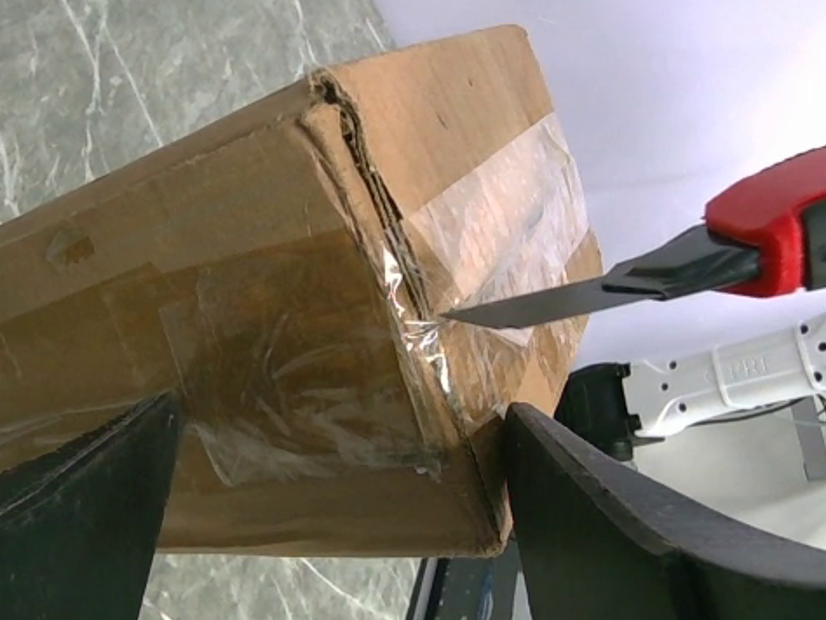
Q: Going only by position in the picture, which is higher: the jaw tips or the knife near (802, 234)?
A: The knife near (802, 234).
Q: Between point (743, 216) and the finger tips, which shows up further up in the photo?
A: Point (743, 216).
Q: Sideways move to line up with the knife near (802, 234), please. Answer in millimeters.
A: 72 millimeters right.
